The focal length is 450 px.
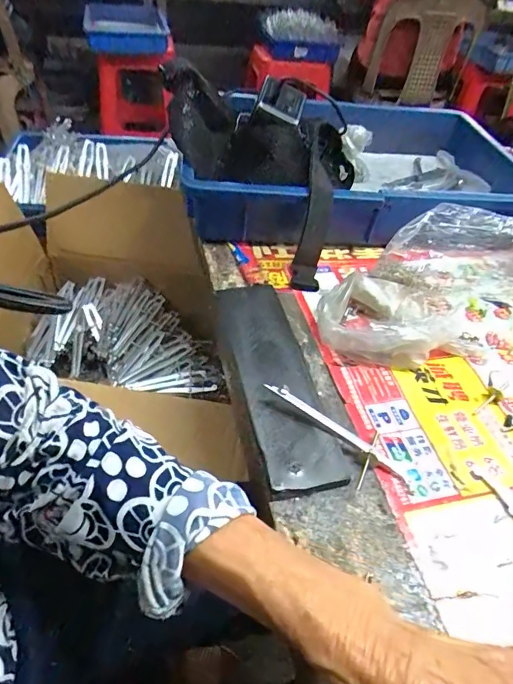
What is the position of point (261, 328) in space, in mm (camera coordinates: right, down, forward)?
(4, -12, 409)

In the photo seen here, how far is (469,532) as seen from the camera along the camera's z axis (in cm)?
30.4

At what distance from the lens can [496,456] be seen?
0.35 meters

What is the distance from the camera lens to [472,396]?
0.39 metres

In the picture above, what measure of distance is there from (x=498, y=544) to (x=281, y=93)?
1.473 ft

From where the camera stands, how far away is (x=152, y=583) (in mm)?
225

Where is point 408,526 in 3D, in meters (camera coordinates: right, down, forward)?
(0.102, 0.124, 0.304)

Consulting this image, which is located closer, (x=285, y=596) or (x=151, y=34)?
(x=285, y=596)

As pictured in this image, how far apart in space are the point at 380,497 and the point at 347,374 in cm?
11.1

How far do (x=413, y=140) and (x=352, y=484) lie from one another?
71.1cm

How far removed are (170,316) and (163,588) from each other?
1.896 ft

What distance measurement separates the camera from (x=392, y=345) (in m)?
0.39

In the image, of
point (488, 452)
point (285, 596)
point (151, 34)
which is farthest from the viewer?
point (151, 34)

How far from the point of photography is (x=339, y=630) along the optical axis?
0.20 m

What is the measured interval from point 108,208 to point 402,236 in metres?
0.59

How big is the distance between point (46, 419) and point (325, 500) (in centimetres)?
18.6

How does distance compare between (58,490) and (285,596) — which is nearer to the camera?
(285,596)

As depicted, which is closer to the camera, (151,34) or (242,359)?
(242,359)

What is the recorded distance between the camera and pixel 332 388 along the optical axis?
38.3 centimetres

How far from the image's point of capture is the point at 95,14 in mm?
2309

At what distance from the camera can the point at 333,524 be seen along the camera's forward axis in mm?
302

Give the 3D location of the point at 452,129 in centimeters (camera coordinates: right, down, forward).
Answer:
(31.0, -33.4, 71.3)

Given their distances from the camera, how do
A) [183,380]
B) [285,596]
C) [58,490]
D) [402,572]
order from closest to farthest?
[285,596]
[58,490]
[402,572]
[183,380]
